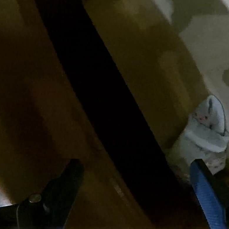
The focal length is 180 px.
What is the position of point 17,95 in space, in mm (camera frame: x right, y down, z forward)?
(-72, -14, 121)

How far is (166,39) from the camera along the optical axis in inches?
6.12

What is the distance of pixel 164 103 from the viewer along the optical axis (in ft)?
0.630

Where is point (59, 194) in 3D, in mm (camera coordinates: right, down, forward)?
(-31, 43, 88)

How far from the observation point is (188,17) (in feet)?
0.381

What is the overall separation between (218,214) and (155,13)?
168 mm

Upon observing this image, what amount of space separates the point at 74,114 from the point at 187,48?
108mm

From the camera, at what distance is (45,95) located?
132 millimetres

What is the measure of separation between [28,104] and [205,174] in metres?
0.130

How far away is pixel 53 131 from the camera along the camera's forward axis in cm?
12.9

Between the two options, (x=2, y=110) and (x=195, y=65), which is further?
(x=195, y=65)

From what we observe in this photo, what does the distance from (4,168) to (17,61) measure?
80 mm

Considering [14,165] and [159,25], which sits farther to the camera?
[159,25]

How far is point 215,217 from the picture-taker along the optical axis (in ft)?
0.235

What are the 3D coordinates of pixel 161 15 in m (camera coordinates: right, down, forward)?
(0.040, -0.091, 0.144)

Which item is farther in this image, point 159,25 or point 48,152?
point 159,25

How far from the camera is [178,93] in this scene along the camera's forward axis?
17.8 cm

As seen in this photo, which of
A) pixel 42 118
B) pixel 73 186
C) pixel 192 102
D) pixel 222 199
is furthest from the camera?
pixel 192 102

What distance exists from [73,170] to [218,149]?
115 mm

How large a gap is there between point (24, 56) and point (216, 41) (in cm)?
14.5

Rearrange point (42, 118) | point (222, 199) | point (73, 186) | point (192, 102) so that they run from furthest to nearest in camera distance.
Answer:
point (192, 102), point (42, 118), point (73, 186), point (222, 199)

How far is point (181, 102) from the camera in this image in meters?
0.178

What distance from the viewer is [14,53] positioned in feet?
0.405
